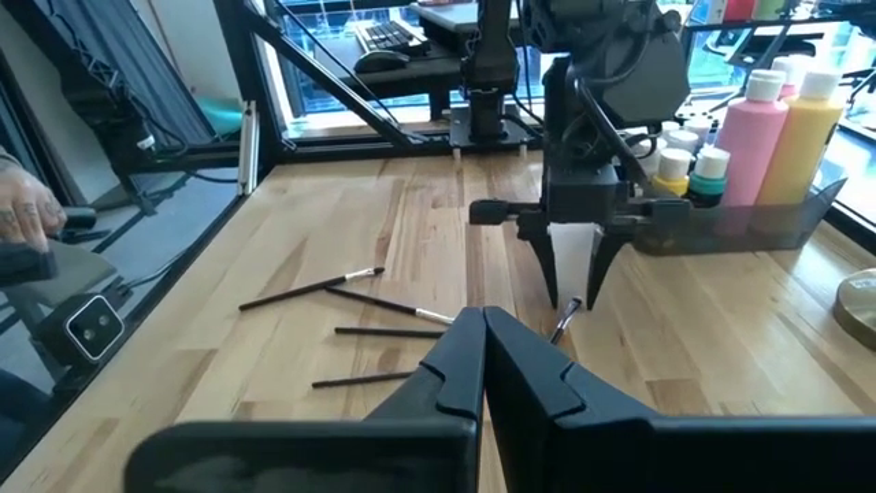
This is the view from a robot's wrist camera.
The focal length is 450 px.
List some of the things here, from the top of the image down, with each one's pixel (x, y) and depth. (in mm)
computer keyboard: [398, 36]; 1188 mm
black computer mouse: [372, 60]; 991 mm
yellow paint bottle: [813, 115]; 401 mm
pink paint bottle: [753, 123]; 412 mm
small paint bottle: [701, 126]; 478 mm
small paint bottle: [689, 141]; 448 mm
small paint bottle: [675, 163]; 422 mm

